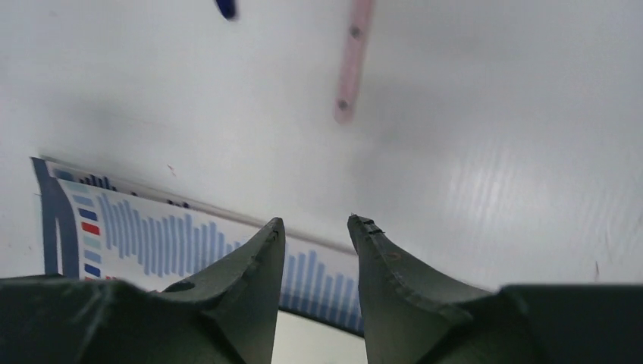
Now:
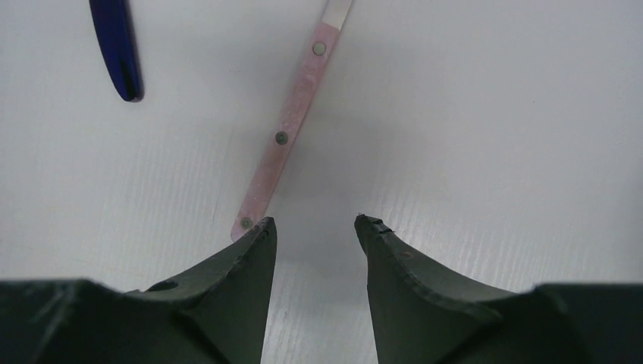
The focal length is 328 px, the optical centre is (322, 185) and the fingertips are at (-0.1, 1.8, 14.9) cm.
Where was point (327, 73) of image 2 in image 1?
out of view
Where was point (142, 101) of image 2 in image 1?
[238, 19]
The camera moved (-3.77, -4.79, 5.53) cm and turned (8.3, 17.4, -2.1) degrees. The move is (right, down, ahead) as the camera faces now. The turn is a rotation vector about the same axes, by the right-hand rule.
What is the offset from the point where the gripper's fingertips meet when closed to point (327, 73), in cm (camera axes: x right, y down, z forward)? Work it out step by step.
Same point in image 1: out of view, so can't triangulate
Depth ≈ 16.5 cm
Right of the camera = (x - centre x) × depth / focal length = (327 - 322) × 16.5 / 328 = 0.3 cm
Down from the camera = (y - centre y) × depth / focal length = (73 - 185) × 16.5 / 328 = -5.6 cm
Offset = (right, down, depth) - fingertips = (0.3, -5.6, 16.5) - (-0.1, 1.8, 14.9) = (0.4, -7.4, 1.6) cm
Between the fingers? no
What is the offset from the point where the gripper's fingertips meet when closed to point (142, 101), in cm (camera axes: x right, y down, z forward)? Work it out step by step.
Same point in image 1: (238, 19)
Lens distortion: small
With the camera's turn undone = (238, 19) rotated by (-8.3, -17.4, 2.1) degrees = (135, 53)
Shift in y = 53 - 101 = -48 px
Pixels from centre = 53 - 185 = -132 px
Depth = (focal length × move down - pixels from centre × move ahead) / shift = (328 × (-4.79) - (-132) × 5.53) / (-48) = (-1571.12 - (-729.96)) / (-48) = -841.16 / (-48) = 17.5 cm
Right of the camera = (x - centre x) × depth / focal length = (142 - 322) × 17.5 / 328 = -9.6 cm
Down from the camera = (y - centre y) × depth / focal length = (101 - 185) × 17.5 / 328 = -4.5 cm
Offset = (right, down, depth) - fingertips = (-9.6, -4.5, 17.5) - (-0.1, 1.8, 14.9) = (-9.5, -6.3, 2.6) cm
Between the fingers? no
